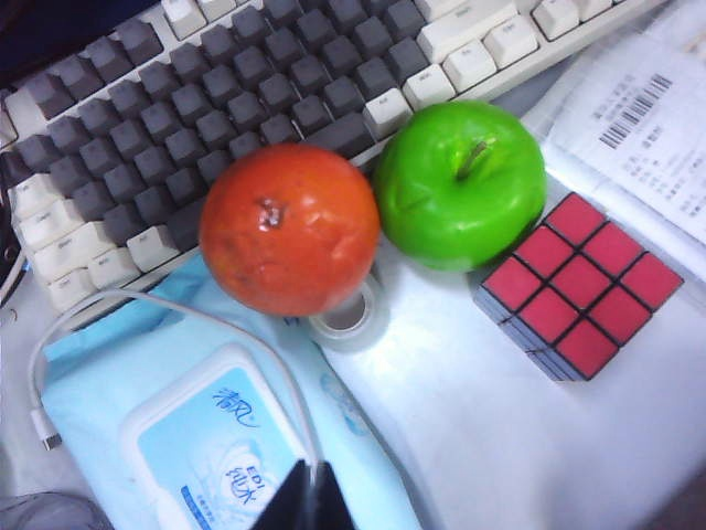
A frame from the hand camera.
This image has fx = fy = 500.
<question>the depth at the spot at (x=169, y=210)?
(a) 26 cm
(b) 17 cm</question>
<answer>(a)</answer>
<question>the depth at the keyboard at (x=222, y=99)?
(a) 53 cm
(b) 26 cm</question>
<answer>(b)</answer>
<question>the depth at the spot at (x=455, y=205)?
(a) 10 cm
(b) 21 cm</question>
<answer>(b)</answer>
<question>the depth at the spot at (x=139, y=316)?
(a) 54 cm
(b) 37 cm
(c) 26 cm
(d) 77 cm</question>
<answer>(c)</answer>
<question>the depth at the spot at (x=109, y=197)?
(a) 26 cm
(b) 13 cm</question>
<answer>(a)</answer>
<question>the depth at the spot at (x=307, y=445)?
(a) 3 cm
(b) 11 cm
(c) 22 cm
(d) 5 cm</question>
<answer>(c)</answer>
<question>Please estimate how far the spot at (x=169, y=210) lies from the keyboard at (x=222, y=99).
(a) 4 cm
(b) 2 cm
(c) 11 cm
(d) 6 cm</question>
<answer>(d)</answer>
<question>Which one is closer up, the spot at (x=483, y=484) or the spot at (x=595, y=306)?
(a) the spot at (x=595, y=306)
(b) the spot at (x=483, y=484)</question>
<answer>(a)</answer>
